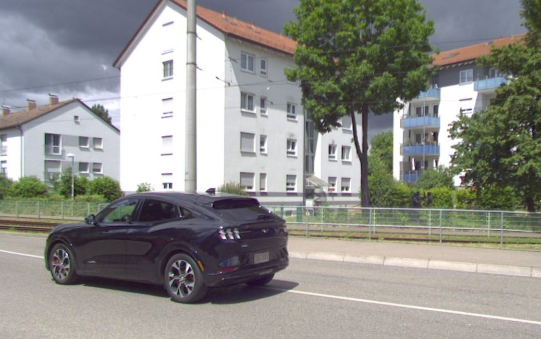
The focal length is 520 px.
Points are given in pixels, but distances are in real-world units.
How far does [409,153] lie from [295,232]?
46293mm

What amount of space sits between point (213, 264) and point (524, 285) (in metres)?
5.19

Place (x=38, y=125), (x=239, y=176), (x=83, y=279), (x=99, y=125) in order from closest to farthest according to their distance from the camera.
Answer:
(x=83, y=279)
(x=239, y=176)
(x=38, y=125)
(x=99, y=125)

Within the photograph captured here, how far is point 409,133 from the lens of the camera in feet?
176

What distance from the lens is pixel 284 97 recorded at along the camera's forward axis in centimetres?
3943

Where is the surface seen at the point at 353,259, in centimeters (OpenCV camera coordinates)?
(188, 195, 1146)

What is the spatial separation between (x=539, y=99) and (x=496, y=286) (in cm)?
2003

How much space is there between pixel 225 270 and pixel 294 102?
33659 mm

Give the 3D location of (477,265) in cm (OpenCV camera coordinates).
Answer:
(406, 182, 982)

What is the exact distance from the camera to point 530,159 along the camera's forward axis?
915 inches

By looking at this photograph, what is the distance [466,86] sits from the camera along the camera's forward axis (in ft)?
160

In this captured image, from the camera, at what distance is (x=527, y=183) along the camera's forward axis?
23905 millimetres

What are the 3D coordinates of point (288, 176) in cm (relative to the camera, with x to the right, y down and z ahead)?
(143, 55, 3957)

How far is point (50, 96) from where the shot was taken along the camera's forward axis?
60.9m

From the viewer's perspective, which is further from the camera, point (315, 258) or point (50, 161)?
point (50, 161)

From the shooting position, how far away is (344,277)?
30.9 ft

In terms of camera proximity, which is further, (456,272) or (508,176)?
(508,176)

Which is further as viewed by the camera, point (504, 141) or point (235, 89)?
point (235, 89)

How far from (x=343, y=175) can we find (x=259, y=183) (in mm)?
10375

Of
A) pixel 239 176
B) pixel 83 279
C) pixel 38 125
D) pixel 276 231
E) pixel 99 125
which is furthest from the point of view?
pixel 99 125

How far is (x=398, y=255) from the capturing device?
11.3m

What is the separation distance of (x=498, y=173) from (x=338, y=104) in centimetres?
851

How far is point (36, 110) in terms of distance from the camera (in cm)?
6499
